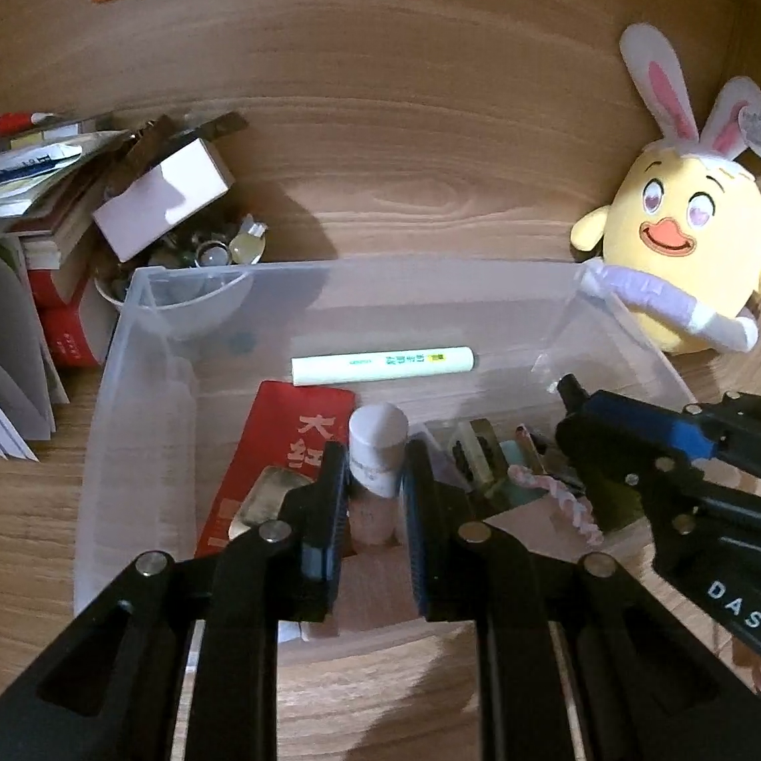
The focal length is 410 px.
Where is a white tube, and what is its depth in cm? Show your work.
Location: (451, 360)
Endpoints: (291, 372), (473, 359)
Apparent span = √((473 − 291)² + (372 − 359)²) = 182 px
Real span ≈ 10.7 cm
Depth = focal length × real span / apparent span = 410 × 10.7 / 182 = 24.1 cm
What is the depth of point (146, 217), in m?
0.181
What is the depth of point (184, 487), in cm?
16.9
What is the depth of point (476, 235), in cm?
33.6
